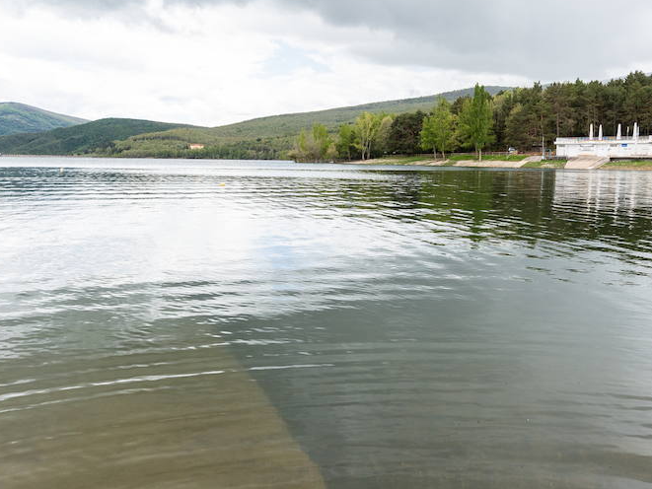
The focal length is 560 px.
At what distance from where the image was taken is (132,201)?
48.9m

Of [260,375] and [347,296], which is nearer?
[260,375]

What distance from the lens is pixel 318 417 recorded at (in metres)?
8.94

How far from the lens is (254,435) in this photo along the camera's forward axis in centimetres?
844

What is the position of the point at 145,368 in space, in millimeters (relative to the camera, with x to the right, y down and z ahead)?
(-3334, 2312, 11211)

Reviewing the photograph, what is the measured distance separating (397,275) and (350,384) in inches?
373

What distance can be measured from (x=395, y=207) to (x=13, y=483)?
3821 cm

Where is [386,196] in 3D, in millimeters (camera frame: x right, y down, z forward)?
(6127, -4727, 54750)

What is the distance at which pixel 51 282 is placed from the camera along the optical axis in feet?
61.0

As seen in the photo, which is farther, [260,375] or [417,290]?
[417,290]

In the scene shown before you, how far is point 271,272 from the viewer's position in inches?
796

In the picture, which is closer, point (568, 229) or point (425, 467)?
point (425, 467)

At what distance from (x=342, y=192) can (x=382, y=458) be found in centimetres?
5359

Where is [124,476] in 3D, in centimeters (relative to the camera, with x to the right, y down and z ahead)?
(-244, 286, 748)

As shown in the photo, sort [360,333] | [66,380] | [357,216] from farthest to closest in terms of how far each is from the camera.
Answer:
[357,216]
[360,333]
[66,380]

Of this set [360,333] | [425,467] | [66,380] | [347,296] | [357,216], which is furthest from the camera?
[357,216]

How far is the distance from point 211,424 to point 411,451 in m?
3.03

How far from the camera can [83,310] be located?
15348 mm

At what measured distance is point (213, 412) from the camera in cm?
920

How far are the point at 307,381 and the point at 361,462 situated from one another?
303 cm

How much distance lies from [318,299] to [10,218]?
26688 millimetres

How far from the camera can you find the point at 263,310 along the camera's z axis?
15318 mm

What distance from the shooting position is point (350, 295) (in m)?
16.8
